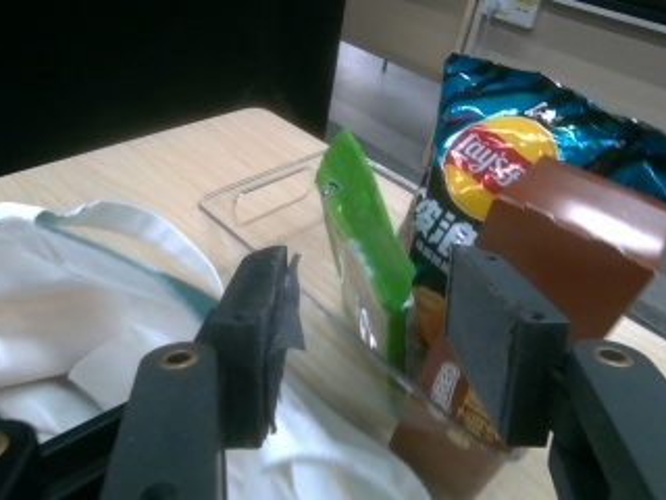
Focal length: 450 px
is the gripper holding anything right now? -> Doesn't look like it, the jaws are open
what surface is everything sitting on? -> A light wood-grain table with rounded corners.
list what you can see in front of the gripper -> A Lay's bag, a green packet, a brown box, a clear plastic container and a white fabric item that looks like a bag.
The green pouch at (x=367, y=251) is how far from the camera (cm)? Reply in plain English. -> About 21.6 centimeters.
